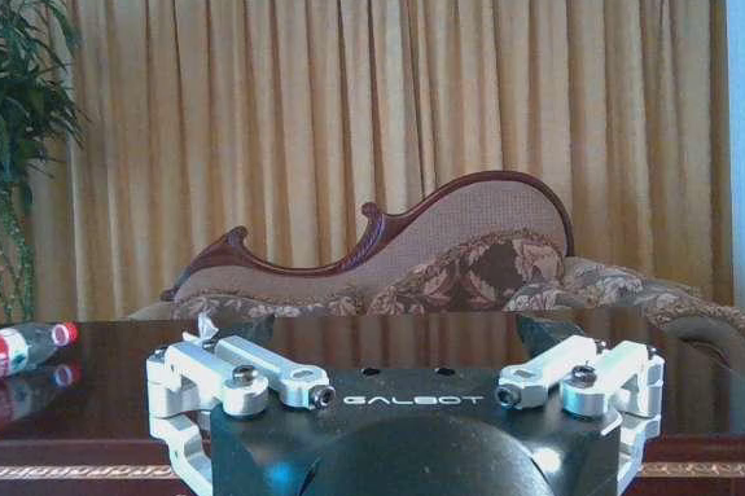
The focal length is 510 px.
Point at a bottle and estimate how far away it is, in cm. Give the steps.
Location: (7, 351)
Endpoints: (9, 328), (23, 370)
Size in pixels = sqrt((23 - 9)^2 + (370 - 328)^2) = 44 px
Physical size: about 6.0 cm
Distance from the camera = focal length * physical size / size in pixels = 510 * 6.0 / 44 = 69.5 cm
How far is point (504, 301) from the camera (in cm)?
173.6
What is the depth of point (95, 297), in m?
2.697
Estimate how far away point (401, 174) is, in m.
2.537
